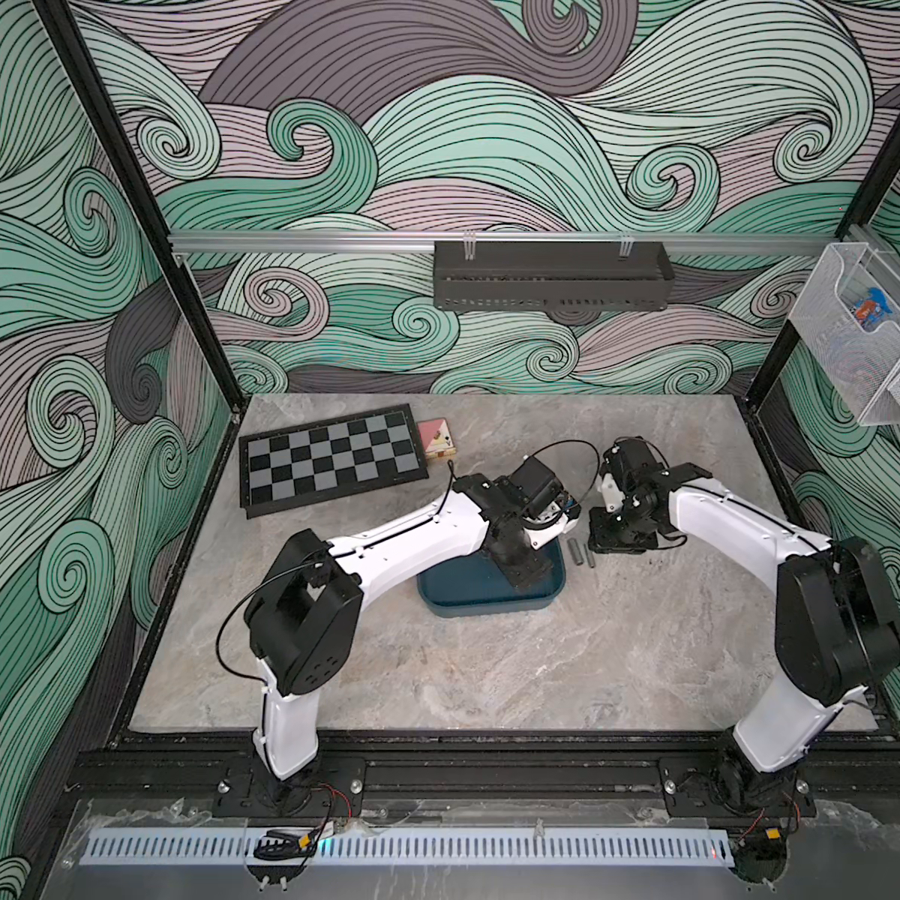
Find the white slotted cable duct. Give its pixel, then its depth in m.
(549, 844), 0.708 m
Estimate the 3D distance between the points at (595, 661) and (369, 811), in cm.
39.0
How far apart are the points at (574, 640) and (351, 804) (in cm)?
39.9
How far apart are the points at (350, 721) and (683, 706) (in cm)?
50.0
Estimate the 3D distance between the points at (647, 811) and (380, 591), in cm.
51.8
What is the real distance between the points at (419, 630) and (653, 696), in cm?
37.7
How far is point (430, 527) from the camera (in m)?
0.564
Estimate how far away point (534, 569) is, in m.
0.762
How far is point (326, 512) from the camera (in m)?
1.048
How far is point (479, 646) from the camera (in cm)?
88.0
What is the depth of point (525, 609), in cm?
91.8
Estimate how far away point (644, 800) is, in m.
0.736
